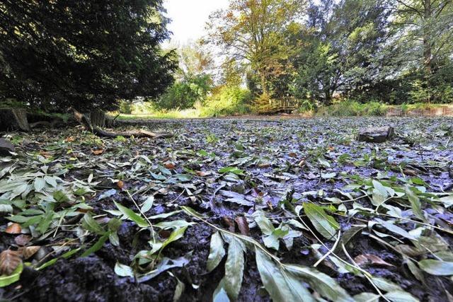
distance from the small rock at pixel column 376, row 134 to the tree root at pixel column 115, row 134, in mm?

approximately 2299 mm

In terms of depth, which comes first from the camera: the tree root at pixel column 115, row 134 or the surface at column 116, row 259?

the surface at column 116, row 259

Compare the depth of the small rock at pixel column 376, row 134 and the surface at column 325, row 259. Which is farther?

the small rock at pixel column 376, row 134

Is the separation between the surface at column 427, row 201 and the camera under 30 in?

no

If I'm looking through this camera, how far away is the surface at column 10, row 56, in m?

approximately 2.987 m

